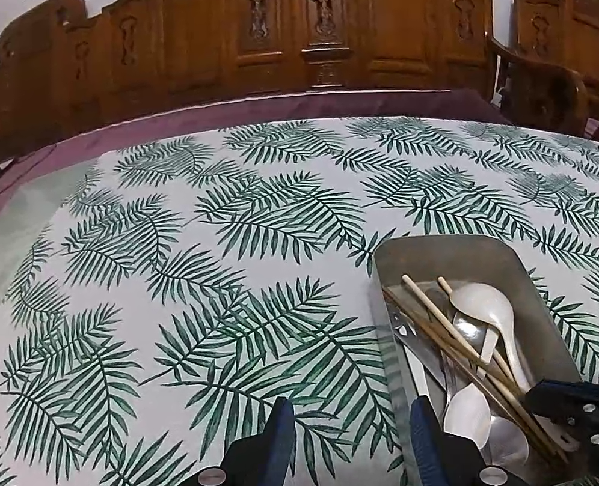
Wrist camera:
[request] 500 millimeters: is pixel (93, 363) farther than that from the camera?
[reply] no
[request] Quick one: depth of pixel (149, 398)? A rough figure will do.
[reply] 257 millimeters
[request] Pixel (356, 333) is it farther from camera than pixel (232, 24)?
[reply] no
